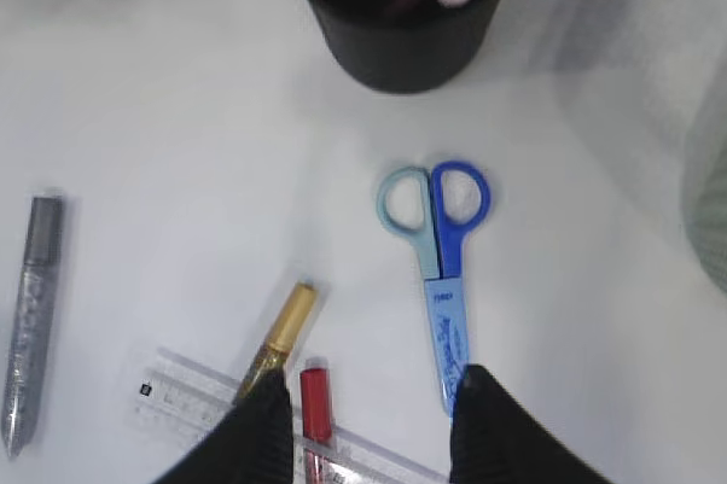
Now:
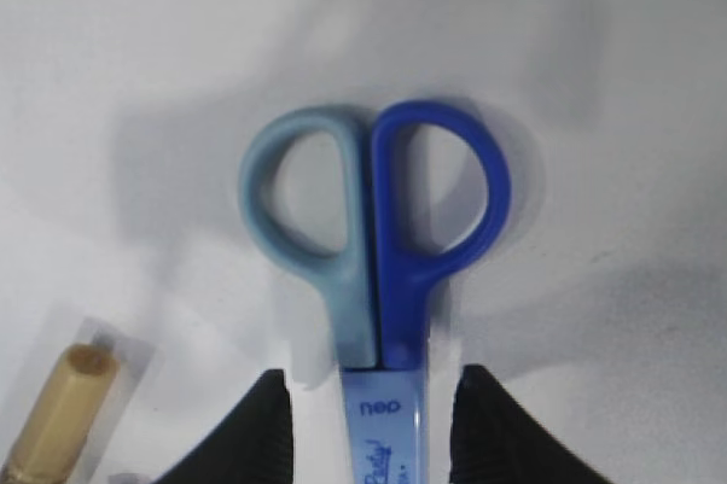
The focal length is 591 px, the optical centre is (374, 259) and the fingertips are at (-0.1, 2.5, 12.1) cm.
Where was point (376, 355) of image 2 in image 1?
[439, 272]
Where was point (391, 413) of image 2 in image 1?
[448, 299]
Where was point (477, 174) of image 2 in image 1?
[476, 189]
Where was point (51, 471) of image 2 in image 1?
[287, 345]
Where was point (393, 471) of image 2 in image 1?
[451, 331]
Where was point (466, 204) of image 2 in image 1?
[473, 198]
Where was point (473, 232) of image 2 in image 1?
[476, 213]
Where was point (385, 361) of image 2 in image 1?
[444, 274]
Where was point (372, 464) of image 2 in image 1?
[441, 327]
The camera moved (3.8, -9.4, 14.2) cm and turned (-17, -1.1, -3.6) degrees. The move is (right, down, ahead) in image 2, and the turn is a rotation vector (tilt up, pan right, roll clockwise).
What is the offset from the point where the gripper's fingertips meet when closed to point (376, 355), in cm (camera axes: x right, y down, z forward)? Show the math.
In image 1: (439, 272)
Lens distortion: small
Without the rotation = (439, 272) rotated by (17, 1.1, 3.6) degrees = (458, 97)
Shift in y = 97 - 355 = -258 px
Pixels from centre = 97 - 259 = -162 px
Depth = (focal length * move down - pixels from centre * move ahead) / shift = (591 * (-9.4) - (-162) * 14.2) / (-258) = (-5555.4 - (-2300.4)) / (-258) = -3255 / (-258) = 12.6 cm
Right of the camera = (x - centre x) * depth / focal length = (376 - 374) * 12.6 / 591 = 0.0 cm
Down from the camera = (y - centre y) * depth / focal length = (355 - 259) * 12.6 / 591 = 2.0 cm
From the fingertips = (right, down, depth) - fingertips = (0.0, 2.0, 12.6) - (-0.1, 2.5, 12.1) = (0.1, -0.5, 0.5) cm
Would closing now pinch that exact spot? maybe
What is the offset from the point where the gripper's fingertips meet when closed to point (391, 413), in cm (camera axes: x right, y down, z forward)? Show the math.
In image 1: (448, 299)
Lens distortion: small
Without the rotation = (448, 299) rotated by (17, 1.1, 3.6) degrees = (464, 126)
Shift in y = 126 - 413 = -287 px
Pixels from centre = 126 - 259 = -133 px
Depth = (focal length * move down - pixels from centre * move ahead) / shift = (591 * (-9.4) - (-133) * 14.2) / (-287) = (-5555.4 - (-1888.6)) / (-287) = -3666.8 / (-287) = 12.8 cm
Right of the camera = (x - centre x) * depth / focal length = (391 - 374) * 12.8 / 591 = 0.4 cm
Down from the camera = (y - centre y) * depth / focal length = (413 - 259) * 12.8 / 591 = 3.3 cm
From the fingertips = (right, down, depth) - fingertips = (0.4, 3.3, 12.8) - (-0.1, 2.5, 12.1) = (0.5, 0.8, 0.7) cm
Would closing now pinch that exact spot? yes
